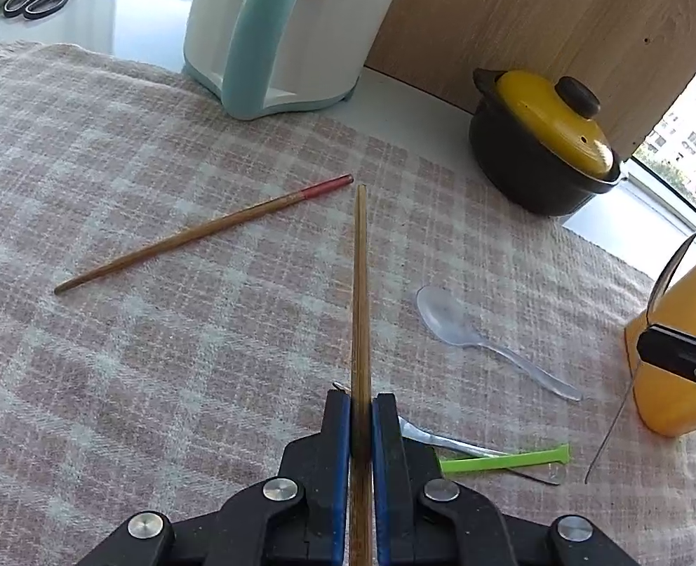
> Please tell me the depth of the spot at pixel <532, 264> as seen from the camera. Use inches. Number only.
13.9
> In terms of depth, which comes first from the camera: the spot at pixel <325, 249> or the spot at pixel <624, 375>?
spot at pixel <325, 249>
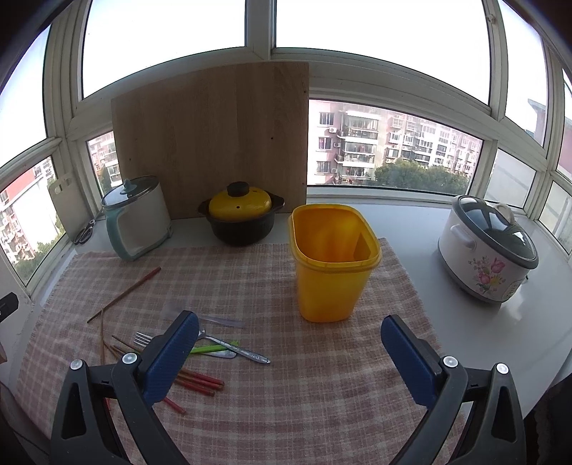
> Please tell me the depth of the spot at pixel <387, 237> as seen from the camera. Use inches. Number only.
20.6
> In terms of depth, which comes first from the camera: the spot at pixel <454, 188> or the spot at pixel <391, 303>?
spot at pixel <391, 303>
